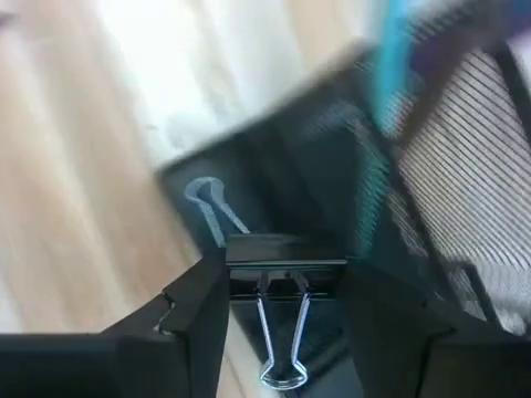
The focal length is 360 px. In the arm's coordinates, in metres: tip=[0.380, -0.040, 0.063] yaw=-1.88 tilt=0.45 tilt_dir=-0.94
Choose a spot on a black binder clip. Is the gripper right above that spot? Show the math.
Black binder clip: pixel (283, 263)
Going straight down, the gripper lands at: (283, 262)
Offset right in the image ≈ -0.004 m
Offset up in the image ≈ 0.002 m
Image right, in the arm's axes = (cos(yaw), sin(yaw)) = (cos(-1.88), sin(-1.88)) = (-0.304, -0.953)
Image up, in the arm's axes = (-sin(yaw), cos(yaw)) = (0.953, -0.304)
Move = offset right × image right + offset up × image up = -0.004 × (-0.304, -0.953) + 0.002 × (0.953, -0.304) = (0.003, 0.003) m
New position = tip + move = (0.380, -0.040) + (0.003, 0.003) = (0.383, -0.037) m
Distance to move = √(0.003² + 0.003²) = 0.004 m
Lined up (within 0.02 m)? 0.004 < 0.02, so yes
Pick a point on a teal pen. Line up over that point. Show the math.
Teal pen: pixel (387, 100)
Going straight down, the gripper lands at: (283, 262)
Offset right in the image ≈ 0.030 m
Offset up in the image ≈ 0.050 m
Image right, in the arm's axes = (cos(yaw), sin(yaw)) = (cos(-1.88), sin(-1.88)) = (-0.304, -0.953)
Image up, in the arm's axes = (-sin(yaw), cos(yaw)) = (0.953, -0.304)
Move = offset right × image right + offset up × image up = 0.030 × (-0.304, -0.953) + 0.050 × (0.953, -0.304) = (0.039, -0.044) m
New position = tip + move = (0.380, -0.040) + (0.039, -0.044) = (0.419, -0.084) m
Distance to move = √(0.039² + (-0.044)²) = 0.059 m
Lined up to begin with (within 0.02 m)? 0.059 ≥ 0.02, so no
